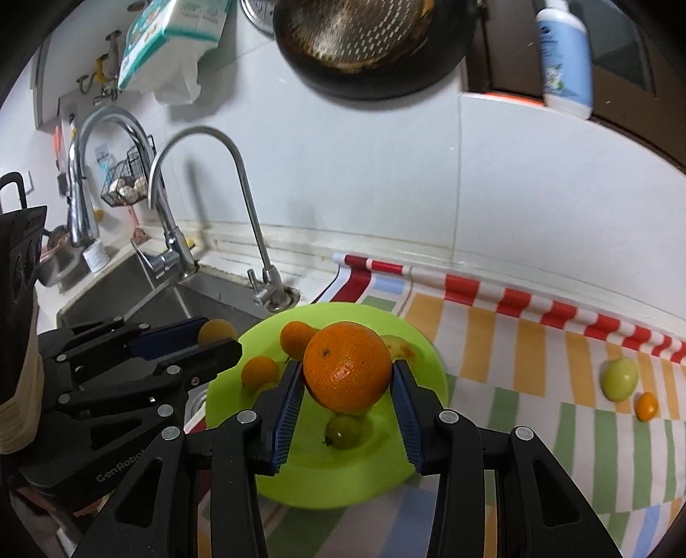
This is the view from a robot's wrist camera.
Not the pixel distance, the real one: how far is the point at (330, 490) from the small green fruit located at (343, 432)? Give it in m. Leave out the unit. 0.047
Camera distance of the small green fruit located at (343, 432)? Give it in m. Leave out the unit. 0.177
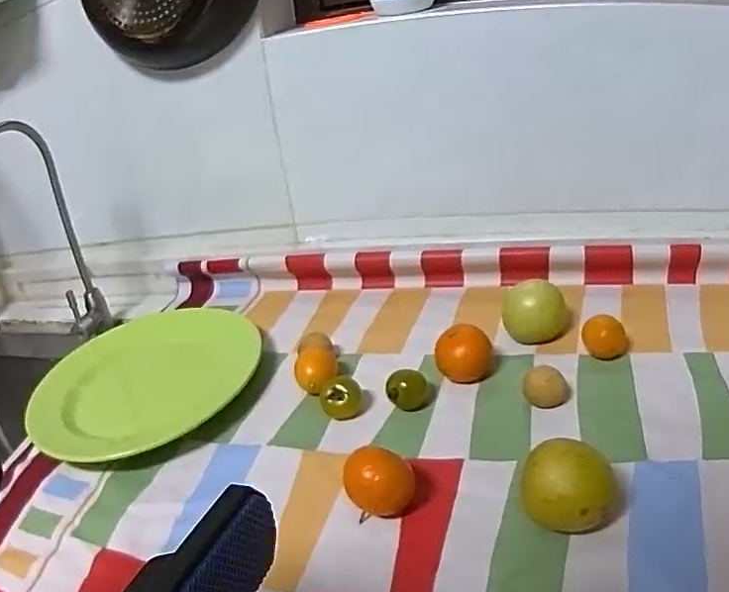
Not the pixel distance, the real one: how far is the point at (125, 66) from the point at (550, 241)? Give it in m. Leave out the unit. 0.472
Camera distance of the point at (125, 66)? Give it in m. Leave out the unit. 0.584
